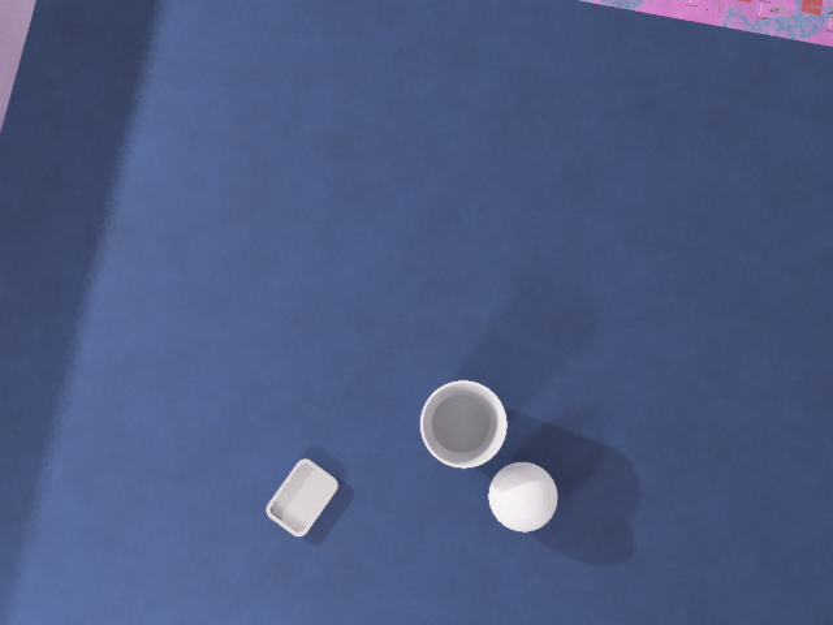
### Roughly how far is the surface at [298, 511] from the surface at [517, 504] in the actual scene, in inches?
9

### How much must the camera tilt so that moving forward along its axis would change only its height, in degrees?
7

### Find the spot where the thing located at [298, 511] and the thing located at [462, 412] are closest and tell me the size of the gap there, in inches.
4

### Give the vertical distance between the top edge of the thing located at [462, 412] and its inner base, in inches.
3

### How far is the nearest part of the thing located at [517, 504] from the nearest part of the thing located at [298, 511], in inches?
6

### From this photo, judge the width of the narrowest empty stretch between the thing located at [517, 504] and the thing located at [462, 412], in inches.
1

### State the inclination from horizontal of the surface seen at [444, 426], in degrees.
0

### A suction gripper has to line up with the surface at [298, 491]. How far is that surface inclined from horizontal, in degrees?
0

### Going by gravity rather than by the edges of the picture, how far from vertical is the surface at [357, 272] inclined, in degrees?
90

